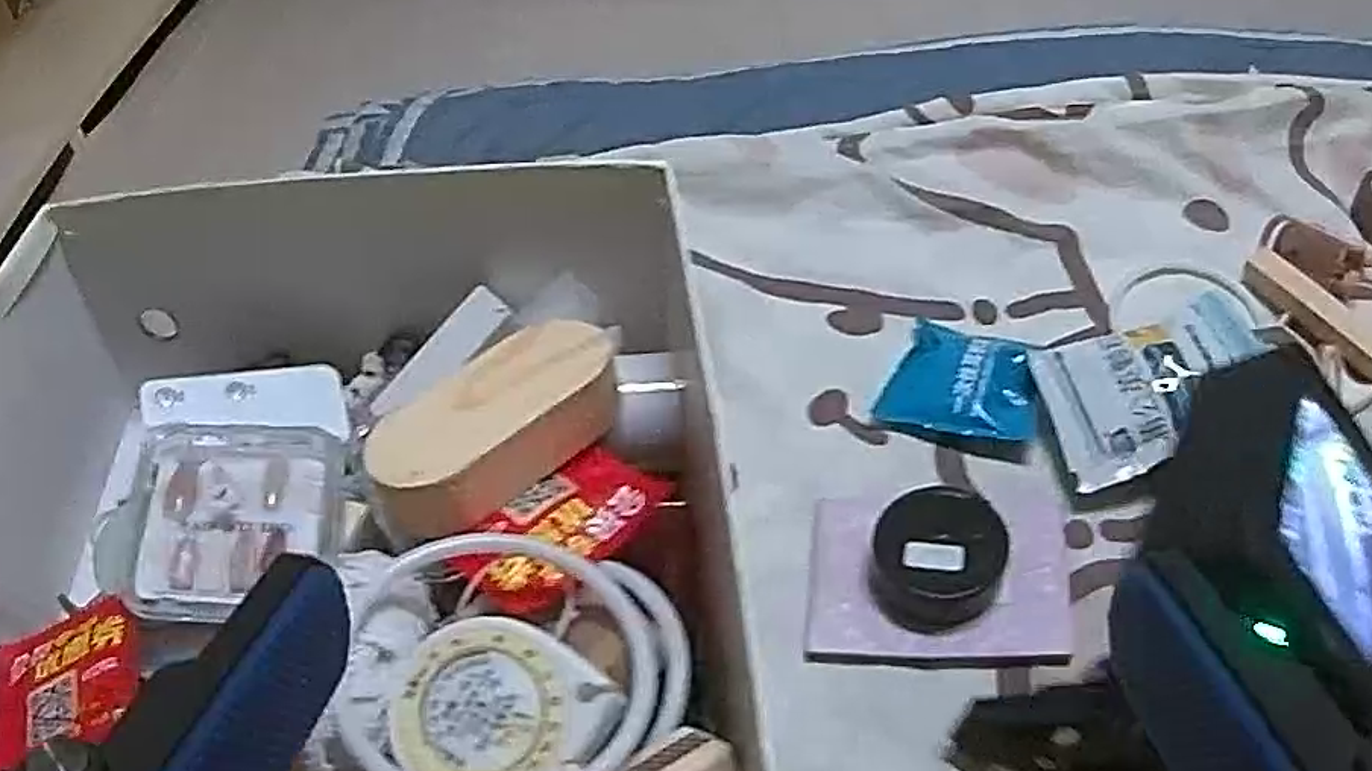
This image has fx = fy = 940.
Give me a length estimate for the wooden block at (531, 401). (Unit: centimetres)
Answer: From one end to the other, the wooden block at (531, 401) is roughly 8.8 cm.
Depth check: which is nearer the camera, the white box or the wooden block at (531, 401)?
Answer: In this photo, of the white box and the wooden block at (531, 401), the one closer to the camera is the wooden block.
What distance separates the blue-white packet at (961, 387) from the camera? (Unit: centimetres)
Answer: The depth of the blue-white packet at (961, 387) is 36.5 cm.
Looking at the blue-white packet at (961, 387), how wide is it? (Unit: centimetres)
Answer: The physical width of the blue-white packet at (961, 387) comes out to 6.0 cm.
